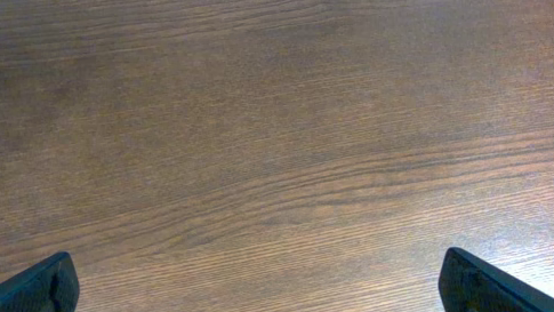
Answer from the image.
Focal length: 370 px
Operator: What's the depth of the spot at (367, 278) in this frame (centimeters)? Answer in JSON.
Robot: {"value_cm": 30.0}
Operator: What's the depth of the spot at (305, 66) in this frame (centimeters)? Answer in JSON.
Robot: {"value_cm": 32.5}
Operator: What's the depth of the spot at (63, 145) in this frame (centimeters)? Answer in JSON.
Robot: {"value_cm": 28.8}
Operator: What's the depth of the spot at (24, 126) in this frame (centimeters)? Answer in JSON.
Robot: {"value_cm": 28.7}
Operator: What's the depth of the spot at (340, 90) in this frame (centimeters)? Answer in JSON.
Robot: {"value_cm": 32.5}
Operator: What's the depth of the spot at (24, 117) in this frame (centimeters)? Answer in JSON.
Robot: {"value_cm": 28.8}
